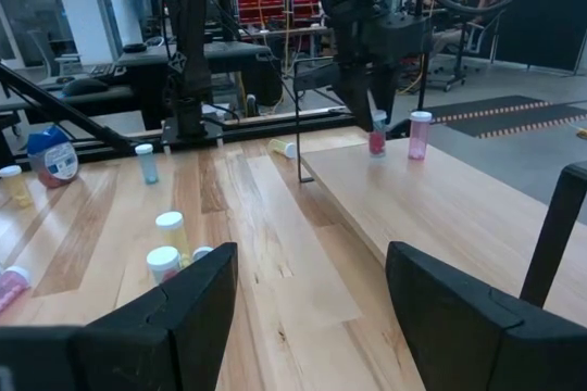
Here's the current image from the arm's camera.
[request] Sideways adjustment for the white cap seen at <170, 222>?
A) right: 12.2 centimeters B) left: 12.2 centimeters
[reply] B
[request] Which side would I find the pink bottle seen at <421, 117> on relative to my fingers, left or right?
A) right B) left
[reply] A
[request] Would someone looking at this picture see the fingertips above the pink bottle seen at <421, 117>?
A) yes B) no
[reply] B
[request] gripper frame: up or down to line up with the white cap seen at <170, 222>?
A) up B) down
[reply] B
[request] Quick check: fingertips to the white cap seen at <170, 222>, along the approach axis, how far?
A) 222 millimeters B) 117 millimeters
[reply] A
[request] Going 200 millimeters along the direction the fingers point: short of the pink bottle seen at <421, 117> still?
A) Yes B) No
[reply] A
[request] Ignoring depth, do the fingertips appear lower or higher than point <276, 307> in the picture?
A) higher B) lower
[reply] A
